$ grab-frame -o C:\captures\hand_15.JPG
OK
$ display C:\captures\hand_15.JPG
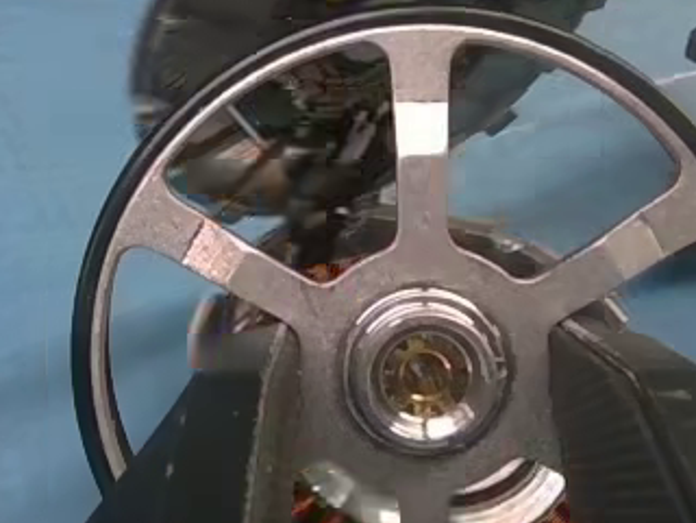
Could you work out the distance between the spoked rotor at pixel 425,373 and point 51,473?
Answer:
Roughly 105 mm
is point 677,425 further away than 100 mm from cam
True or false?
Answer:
False
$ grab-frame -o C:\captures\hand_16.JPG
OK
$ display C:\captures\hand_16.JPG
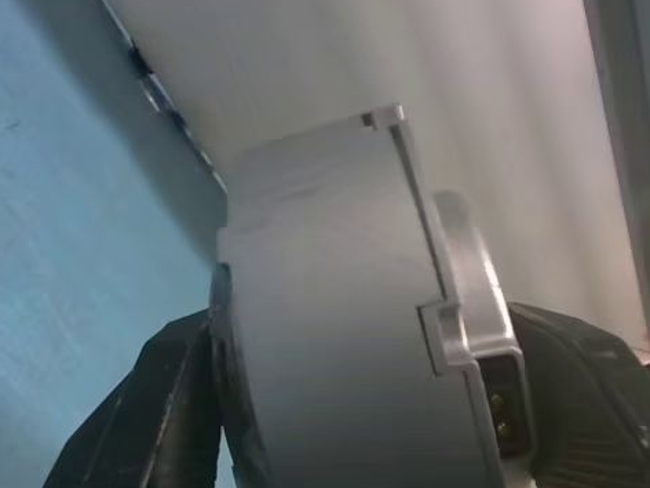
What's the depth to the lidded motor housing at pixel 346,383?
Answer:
Roughly 71 mm
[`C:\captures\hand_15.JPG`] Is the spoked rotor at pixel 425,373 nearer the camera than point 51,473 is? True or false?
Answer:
True
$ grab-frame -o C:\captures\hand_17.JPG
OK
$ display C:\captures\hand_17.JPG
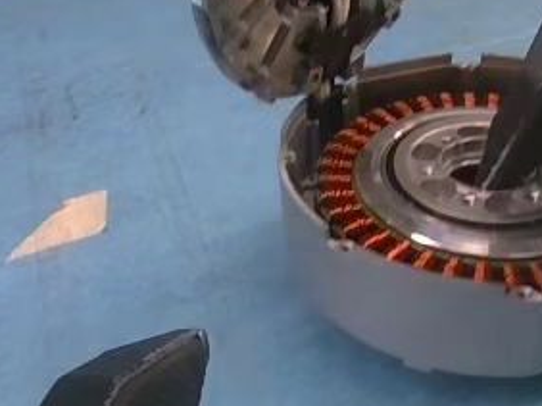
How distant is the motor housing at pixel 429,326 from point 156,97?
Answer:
Roughly 177 mm
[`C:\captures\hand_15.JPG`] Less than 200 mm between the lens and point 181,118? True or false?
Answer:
True
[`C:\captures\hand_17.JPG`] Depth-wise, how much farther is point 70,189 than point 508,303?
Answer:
Roughly 119 mm
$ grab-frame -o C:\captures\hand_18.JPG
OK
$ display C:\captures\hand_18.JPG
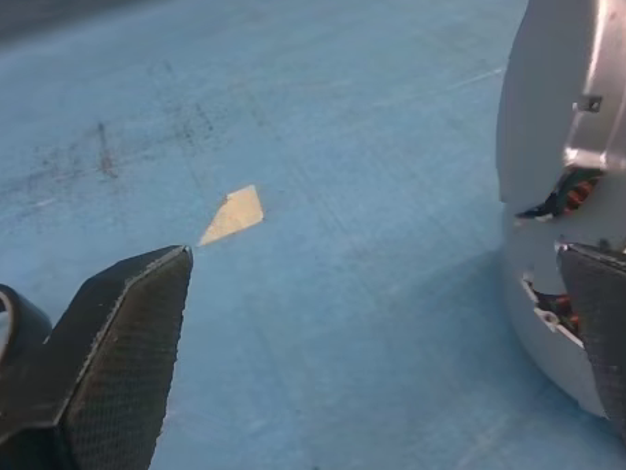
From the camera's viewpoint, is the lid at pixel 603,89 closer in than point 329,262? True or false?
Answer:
True
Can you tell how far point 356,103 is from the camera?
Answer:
Roughly 271 mm
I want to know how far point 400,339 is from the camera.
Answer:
Roughly 177 mm
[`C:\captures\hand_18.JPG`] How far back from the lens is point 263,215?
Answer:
Roughly 226 mm
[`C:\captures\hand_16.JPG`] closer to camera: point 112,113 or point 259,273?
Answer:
Point 259,273
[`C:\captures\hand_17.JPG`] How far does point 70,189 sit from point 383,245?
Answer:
Roughly 132 mm
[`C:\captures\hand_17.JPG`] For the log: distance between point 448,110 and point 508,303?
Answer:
Roughly 69 mm
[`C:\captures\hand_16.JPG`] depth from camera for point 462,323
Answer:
Roughly 73 mm
